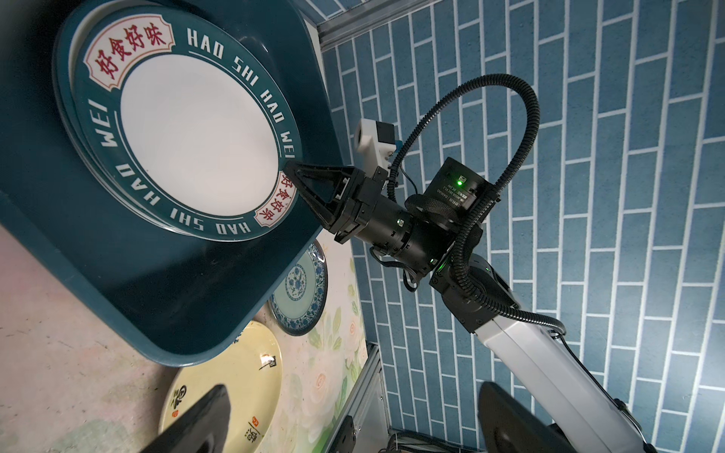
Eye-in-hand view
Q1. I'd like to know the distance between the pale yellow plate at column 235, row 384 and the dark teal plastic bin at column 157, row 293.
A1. The direct distance between the pale yellow plate at column 235, row 384 and the dark teal plastic bin at column 157, row 293 works out to 13.9 cm.

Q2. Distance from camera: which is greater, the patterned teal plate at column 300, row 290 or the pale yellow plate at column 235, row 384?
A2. Between the patterned teal plate at column 300, row 290 and the pale yellow plate at column 235, row 384, the greater distance from the camera belongs to the patterned teal plate.

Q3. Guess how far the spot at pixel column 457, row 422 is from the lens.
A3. The camera sees the spot at pixel column 457, row 422 at a depth of 69.9 cm.

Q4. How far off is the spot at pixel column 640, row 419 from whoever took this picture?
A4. The spot at pixel column 640, row 419 lies at roughly 51.8 cm from the camera.

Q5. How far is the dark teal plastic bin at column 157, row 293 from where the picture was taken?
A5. The z-distance from the camera to the dark teal plastic bin at column 157, row 293 is 22.5 cm.

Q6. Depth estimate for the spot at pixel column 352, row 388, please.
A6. By my estimate, the spot at pixel column 352, row 388 is 58.0 cm from the camera.

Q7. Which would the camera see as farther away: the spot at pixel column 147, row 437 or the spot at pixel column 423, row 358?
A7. From the camera's viewpoint, the farther of the spot at pixel column 147, row 437 and the spot at pixel column 423, row 358 is the spot at pixel column 423, row 358.

